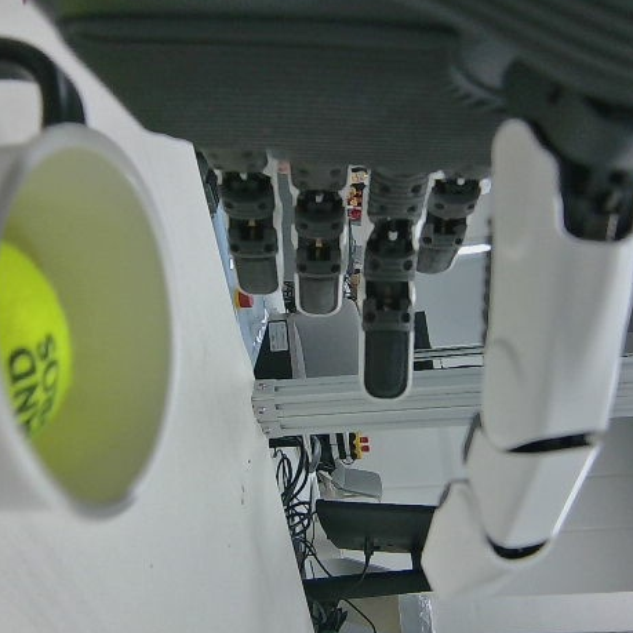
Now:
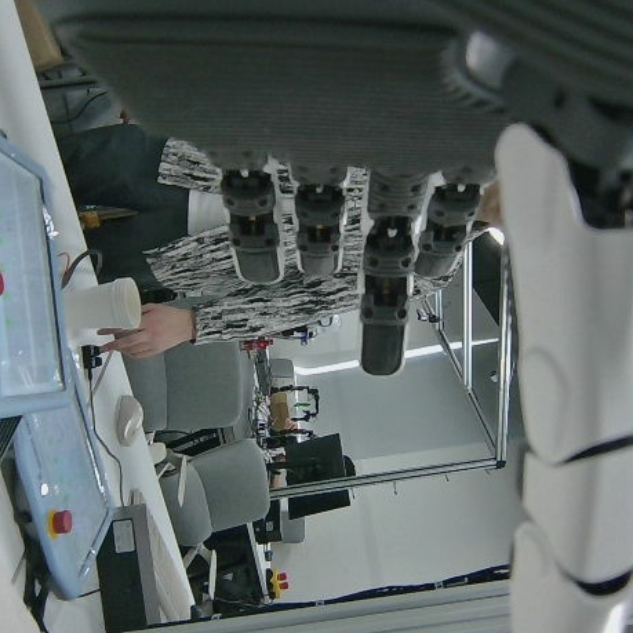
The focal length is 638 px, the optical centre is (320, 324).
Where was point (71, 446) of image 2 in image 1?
hidden
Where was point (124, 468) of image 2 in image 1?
hidden
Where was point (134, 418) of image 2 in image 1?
hidden
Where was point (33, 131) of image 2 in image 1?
out of view
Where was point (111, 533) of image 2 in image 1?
[265, 333]
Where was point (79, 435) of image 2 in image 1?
hidden
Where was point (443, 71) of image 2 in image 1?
on the gripper
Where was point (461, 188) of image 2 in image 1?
on the gripper
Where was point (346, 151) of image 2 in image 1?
on the gripper
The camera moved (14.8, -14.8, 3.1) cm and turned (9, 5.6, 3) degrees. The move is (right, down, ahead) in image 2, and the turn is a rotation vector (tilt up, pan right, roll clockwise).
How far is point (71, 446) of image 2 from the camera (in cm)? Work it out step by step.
In image 1: hidden, so can't triangulate
Depth by eye ≈ 93.0 cm
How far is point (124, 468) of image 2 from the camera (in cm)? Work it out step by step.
In image 1: hidden, so can't triangulate
Depth by eye ≈ 131.1 cm
